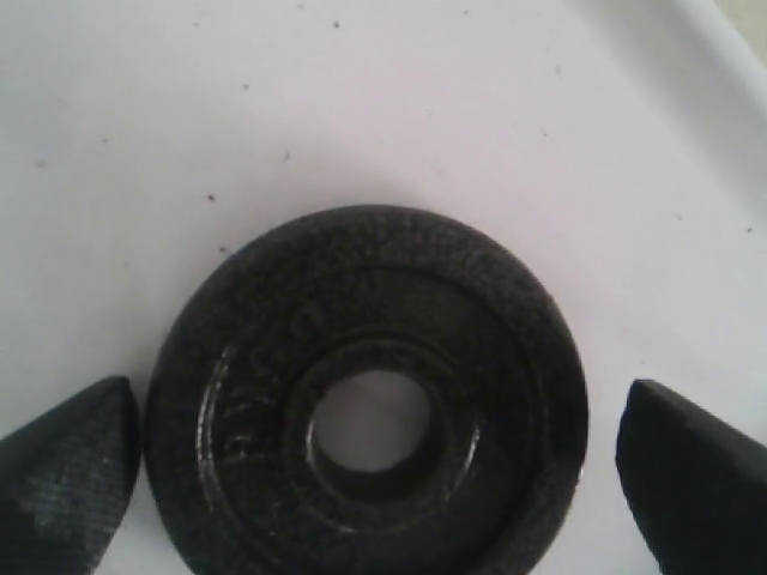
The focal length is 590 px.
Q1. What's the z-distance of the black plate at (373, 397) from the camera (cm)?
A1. 13.6 cm

